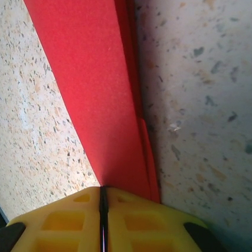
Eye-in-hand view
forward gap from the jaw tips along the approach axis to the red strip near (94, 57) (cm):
0.6
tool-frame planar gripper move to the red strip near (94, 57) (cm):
left: 0.3; up: 5.5
